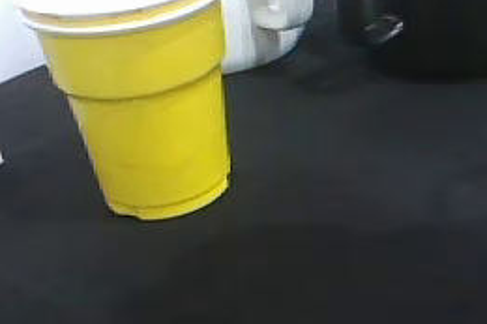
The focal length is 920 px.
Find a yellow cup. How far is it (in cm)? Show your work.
Location: (148, 83)
Edge pixels: (72, 109), (225, 39)
Span in the image = √((225 - 72)² + (109 - 39)²) = 168 px
Actual span ≈ 5.8 cm
Depth = focal length · actual span / span in the image = 920 · 5.8 / 168 = 31.8 cm
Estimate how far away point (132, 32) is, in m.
0.291
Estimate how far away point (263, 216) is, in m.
0.323
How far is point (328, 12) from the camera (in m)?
0.499
